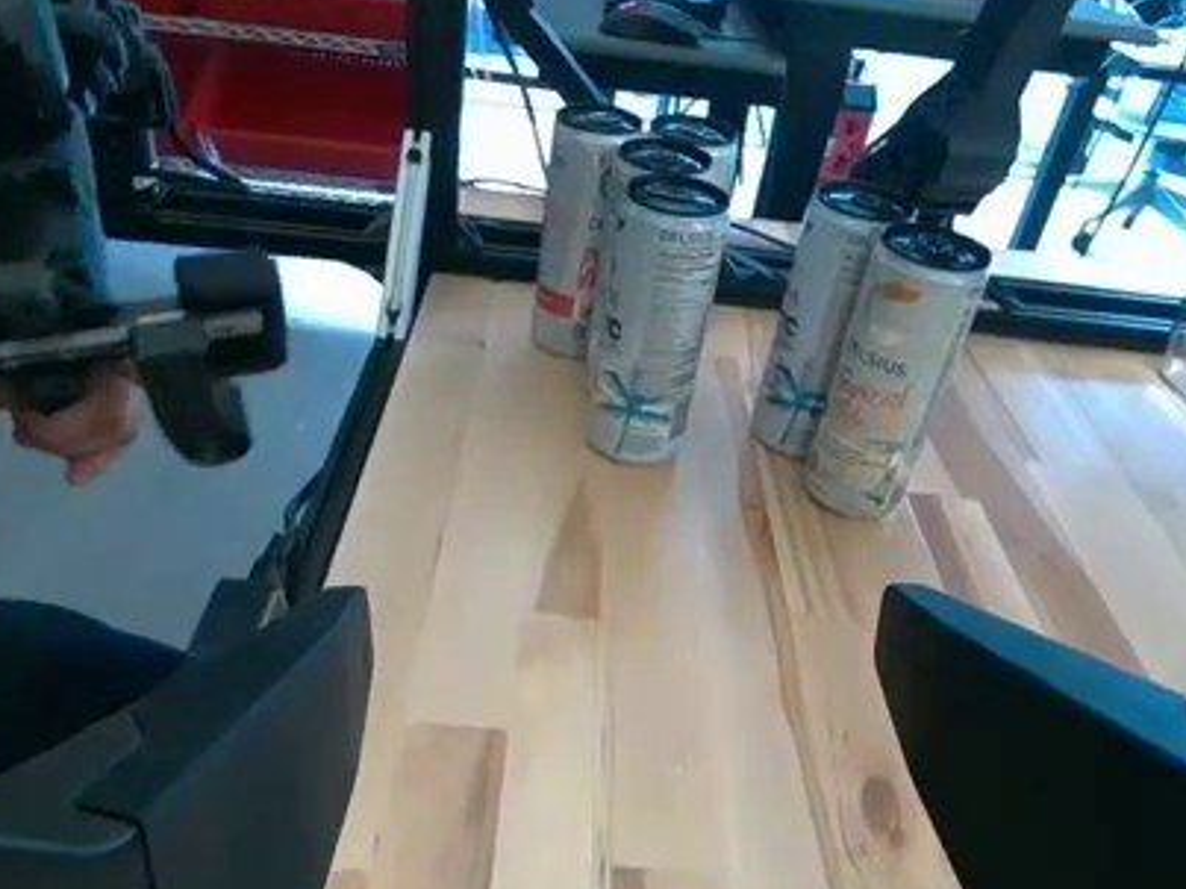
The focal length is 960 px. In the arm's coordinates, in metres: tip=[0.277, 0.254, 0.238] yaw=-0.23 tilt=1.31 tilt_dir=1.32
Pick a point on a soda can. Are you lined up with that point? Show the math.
Soda can: at (669, 213)
Going straight down, the gripper lands: below the picture
Error right in the picture ≈ 0.054 m
Error up in the picture ≈ 0.379 m
Picture right, in the arm's axes = (cos(yaw), sin(yaw)) = (cos(-0.23), sin(-0.23)) = (0.974, -0.228)
Picture up, in the arm's axes = (-sin(yaw), cos(yaw)) = (0.228, 0.974)
Move = error right * picture right + error up * picture up = 0.054 * (0.974, -0.228) + 0.379 * (0.228, 0.974) = (0.139, 0.357) m
Goal = tip + move = (0.277, 0.254) + (0.139, 0.357) = (0.416, 0.611) m
Distance to move = sqrt(0.139^2 + 0.357^2) = 0.383 m
Lined up (within 0.02 m)? 0.383 >= 0.02, so no
